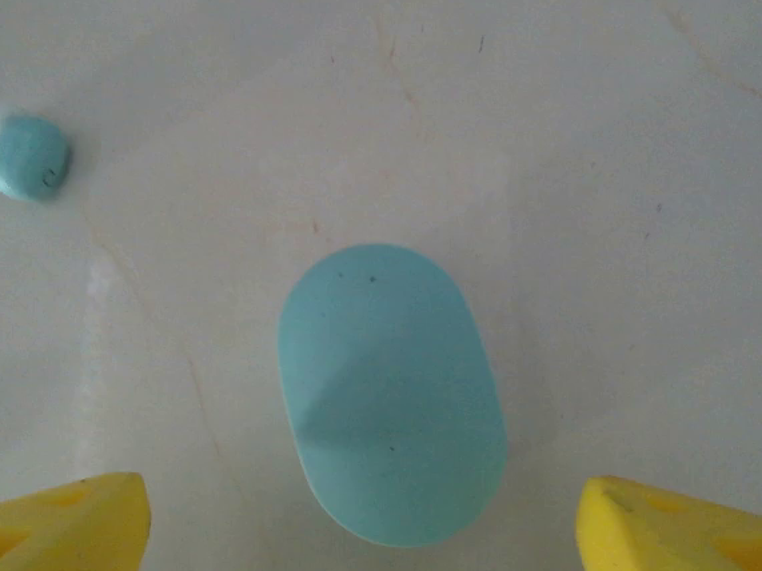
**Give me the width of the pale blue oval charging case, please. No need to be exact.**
It's about 40 millimeters across.

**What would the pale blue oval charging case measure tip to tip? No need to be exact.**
Somewhere around 58 millimeters.

